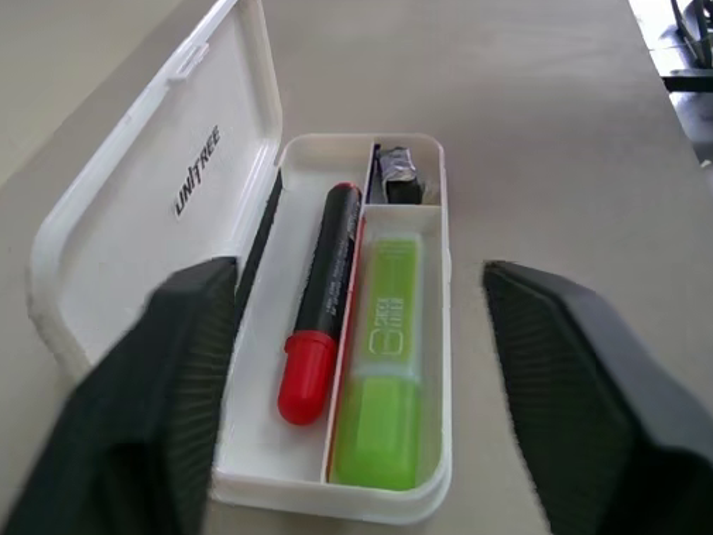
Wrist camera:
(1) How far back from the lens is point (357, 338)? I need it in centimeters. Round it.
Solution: It's 19 cm away.
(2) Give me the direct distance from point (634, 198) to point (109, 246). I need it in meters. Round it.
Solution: They're about 0.22 m apart.
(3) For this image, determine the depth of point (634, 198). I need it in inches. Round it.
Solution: I'd say 10 in.
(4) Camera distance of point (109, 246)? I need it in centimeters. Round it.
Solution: Roughly 14 cm from the viewpoint.
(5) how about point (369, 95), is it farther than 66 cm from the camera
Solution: no
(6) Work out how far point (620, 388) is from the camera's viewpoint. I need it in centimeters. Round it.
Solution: Maybe 6 cm.
